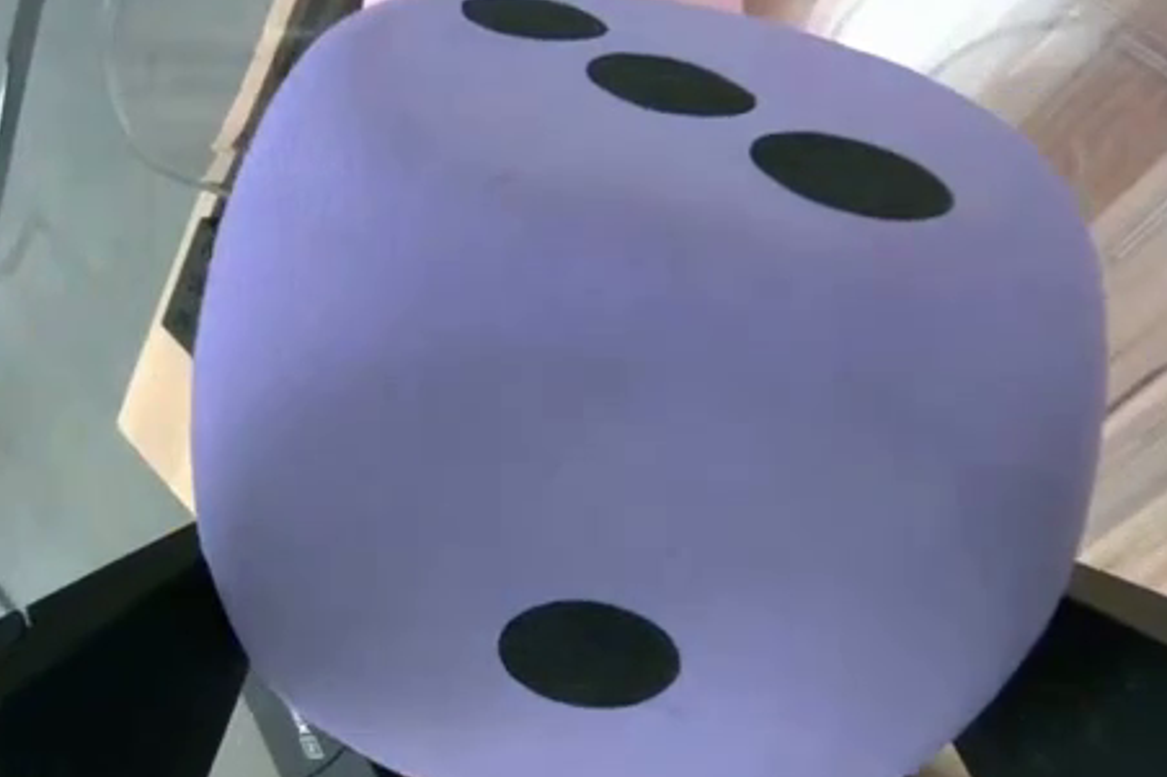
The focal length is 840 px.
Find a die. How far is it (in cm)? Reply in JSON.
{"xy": [646, 401], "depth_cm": 6.4}
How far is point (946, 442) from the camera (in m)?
0.065
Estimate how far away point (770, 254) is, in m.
0.064
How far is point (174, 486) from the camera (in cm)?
44.9
